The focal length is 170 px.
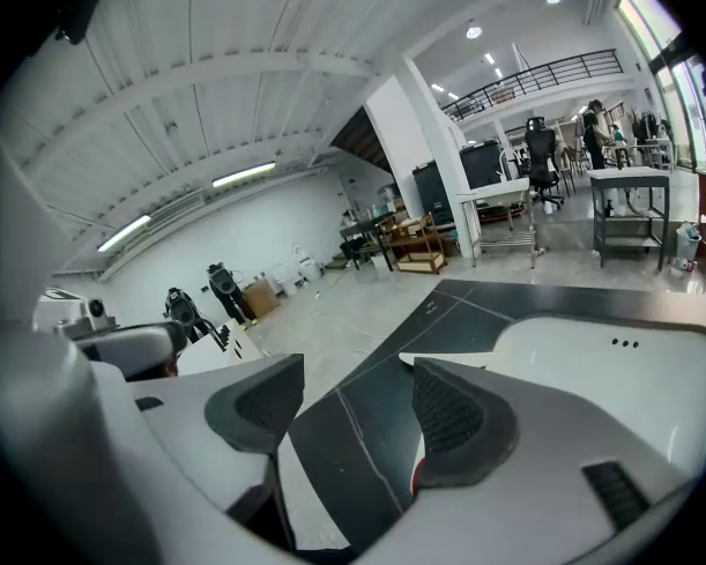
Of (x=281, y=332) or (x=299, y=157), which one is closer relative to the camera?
(x=281, y=332)

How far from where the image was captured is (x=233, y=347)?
1.238 meters

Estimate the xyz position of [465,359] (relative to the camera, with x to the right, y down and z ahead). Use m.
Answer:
(0.167, 0.119, 0.227)

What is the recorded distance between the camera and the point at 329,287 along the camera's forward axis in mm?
3287

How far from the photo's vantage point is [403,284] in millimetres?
2171

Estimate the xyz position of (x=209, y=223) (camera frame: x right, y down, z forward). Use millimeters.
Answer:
(-3223, -1277, 3191)

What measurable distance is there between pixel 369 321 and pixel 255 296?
8.438 feet

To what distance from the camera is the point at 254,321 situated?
10.283 feet

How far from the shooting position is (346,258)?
14.003 feet

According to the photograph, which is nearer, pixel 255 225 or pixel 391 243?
pixel 391 243

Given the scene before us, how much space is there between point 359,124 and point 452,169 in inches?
93.35

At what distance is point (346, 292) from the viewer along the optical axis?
2.715 m

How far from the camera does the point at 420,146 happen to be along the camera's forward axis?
8.333ft

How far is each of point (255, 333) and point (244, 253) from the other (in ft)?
6.597

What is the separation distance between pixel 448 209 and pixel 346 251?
2432 millimetres

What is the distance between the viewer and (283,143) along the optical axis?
2.599 metres

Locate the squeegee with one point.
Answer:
[448, 358]
